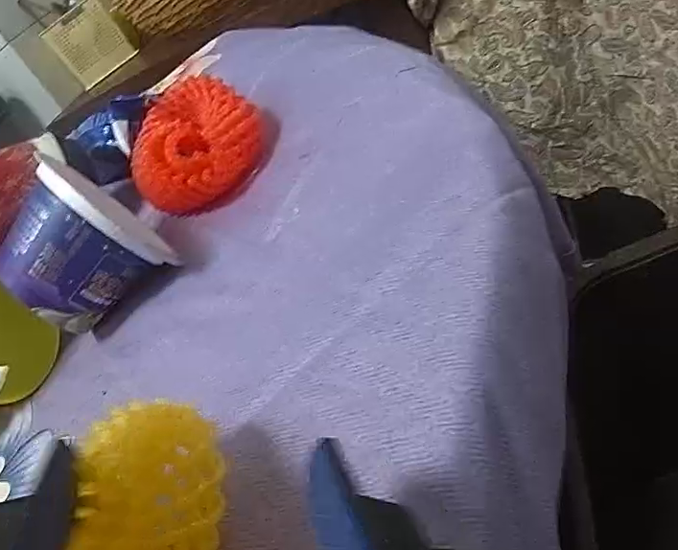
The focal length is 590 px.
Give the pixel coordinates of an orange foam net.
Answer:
(198, 146)

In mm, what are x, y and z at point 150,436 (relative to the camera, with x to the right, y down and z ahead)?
(-43, 38, 130)

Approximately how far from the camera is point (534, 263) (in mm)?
208

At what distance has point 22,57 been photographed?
974 millimetres

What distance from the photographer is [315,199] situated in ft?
0.866

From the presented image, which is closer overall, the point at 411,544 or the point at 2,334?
the point at 411,544

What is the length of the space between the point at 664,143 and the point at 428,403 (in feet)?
2.162

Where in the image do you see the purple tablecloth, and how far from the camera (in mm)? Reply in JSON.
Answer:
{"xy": [385, 261], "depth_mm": 215}

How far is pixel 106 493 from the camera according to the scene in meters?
0.117

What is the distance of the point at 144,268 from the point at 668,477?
0.532 meters

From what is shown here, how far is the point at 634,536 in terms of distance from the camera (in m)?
0.484

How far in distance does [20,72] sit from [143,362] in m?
1.020

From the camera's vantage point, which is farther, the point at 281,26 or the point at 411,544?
the point at 281,26

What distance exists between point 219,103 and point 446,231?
0.165 m

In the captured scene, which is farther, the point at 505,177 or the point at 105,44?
the point at 105,44

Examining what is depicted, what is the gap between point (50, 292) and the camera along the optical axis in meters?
0.243

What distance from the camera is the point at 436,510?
14.3 cm

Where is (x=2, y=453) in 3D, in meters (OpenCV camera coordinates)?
(-0.157, 0.086, 0.239)

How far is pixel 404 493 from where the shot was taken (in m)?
0.146
